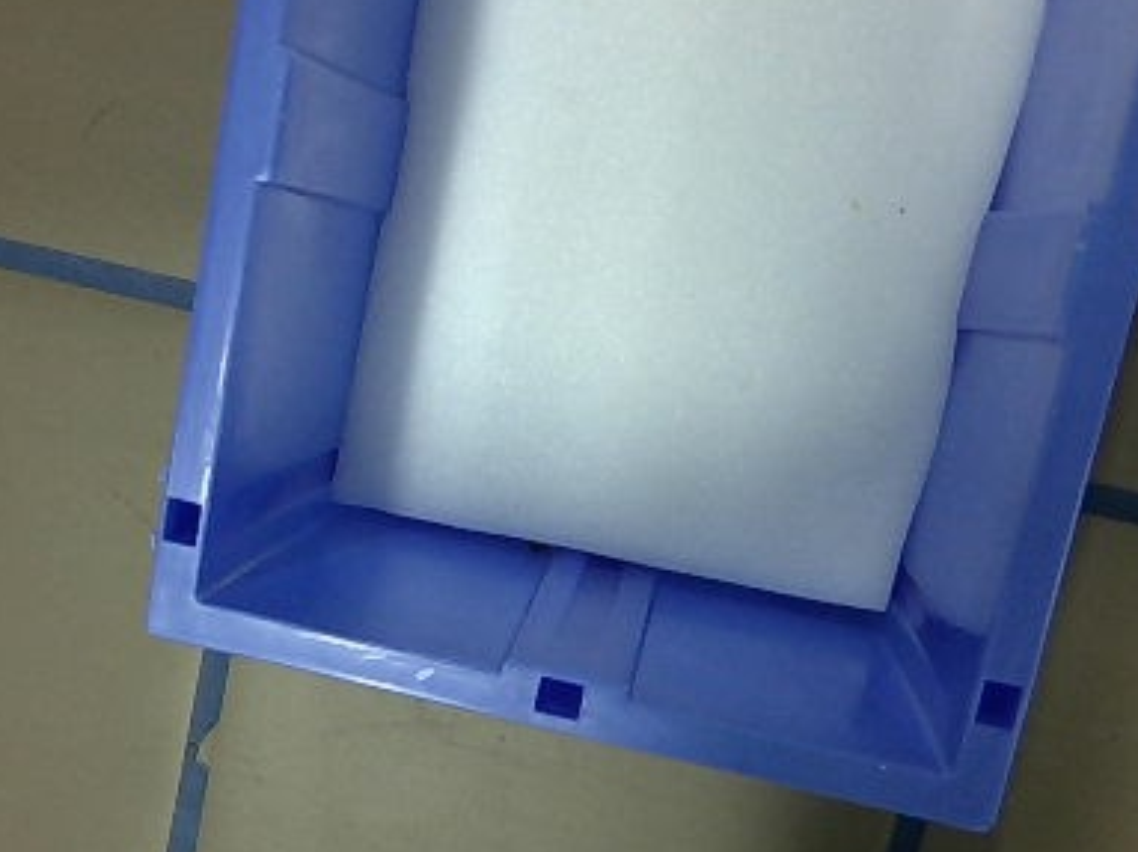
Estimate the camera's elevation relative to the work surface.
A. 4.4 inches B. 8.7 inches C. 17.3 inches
C
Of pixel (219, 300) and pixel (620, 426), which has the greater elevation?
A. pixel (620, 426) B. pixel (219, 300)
B
